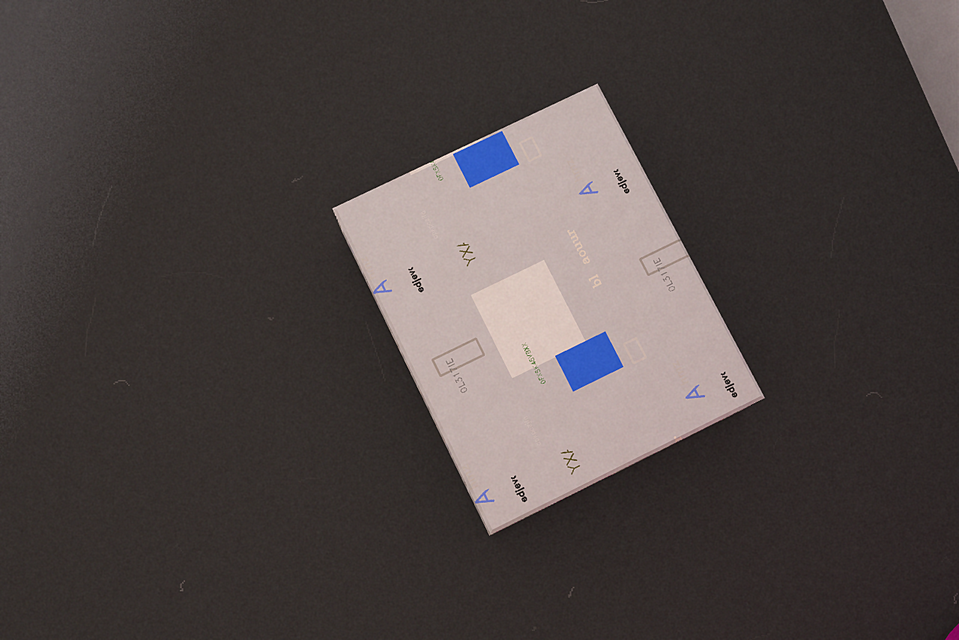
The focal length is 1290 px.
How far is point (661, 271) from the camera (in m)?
0.305
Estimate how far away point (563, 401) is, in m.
0.299
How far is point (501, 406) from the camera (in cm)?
29.9
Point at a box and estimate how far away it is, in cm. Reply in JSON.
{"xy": [545, 308], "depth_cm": 30.3}
